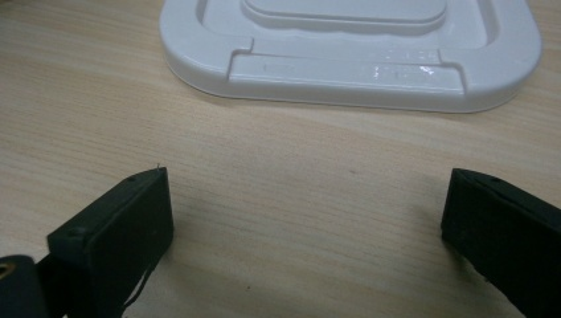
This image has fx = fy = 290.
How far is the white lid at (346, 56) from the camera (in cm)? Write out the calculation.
True span ≈ 15.5 cm
Opposite edges: (167, 56), (539, 56)
Span in pixels = 539 - 167 = 372 px
Distance = focal length × true span / span in pixels = 290 × 15.5 / 372 = 12.1 cm
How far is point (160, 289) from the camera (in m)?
0.09
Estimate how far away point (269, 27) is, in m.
0.13
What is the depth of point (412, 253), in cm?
9.4
